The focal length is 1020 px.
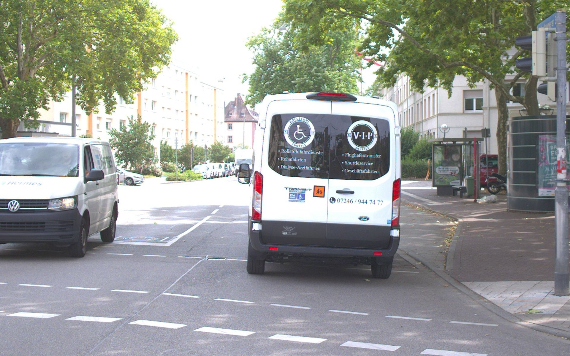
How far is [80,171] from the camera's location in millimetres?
16571

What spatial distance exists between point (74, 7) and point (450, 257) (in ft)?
120

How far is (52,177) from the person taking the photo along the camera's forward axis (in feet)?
53.4

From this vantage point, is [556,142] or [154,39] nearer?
[556,142]

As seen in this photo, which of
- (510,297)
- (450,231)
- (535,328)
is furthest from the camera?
(450,231)

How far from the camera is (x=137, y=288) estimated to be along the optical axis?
1221cm

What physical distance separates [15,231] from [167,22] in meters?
38.7

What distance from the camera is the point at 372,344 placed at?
29.2 feet

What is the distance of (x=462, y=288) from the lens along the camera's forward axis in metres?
13.6

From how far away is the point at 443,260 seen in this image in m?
16.9

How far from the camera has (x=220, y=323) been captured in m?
9.73

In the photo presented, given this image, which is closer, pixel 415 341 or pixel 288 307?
pixel 415 341

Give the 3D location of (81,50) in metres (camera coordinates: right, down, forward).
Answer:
(-10.30, -6.29, 52.00)

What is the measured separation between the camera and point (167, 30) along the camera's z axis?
5352cm

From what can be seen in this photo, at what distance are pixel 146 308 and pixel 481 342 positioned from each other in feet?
11.5

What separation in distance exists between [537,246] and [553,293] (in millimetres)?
6089

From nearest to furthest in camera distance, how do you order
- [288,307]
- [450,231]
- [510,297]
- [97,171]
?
1. [288,307]
2. [510,297]
3. [97,171]
4. [450,231]

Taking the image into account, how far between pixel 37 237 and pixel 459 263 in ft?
21.6

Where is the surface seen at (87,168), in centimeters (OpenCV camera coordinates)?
(-340, -9, 1768)

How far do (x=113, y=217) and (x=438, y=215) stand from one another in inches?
645

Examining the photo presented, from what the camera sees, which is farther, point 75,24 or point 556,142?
point 75,24

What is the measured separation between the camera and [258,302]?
11.4 meters

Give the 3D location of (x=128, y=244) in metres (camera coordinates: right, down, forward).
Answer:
(-2.91, 1.30, 19.06)
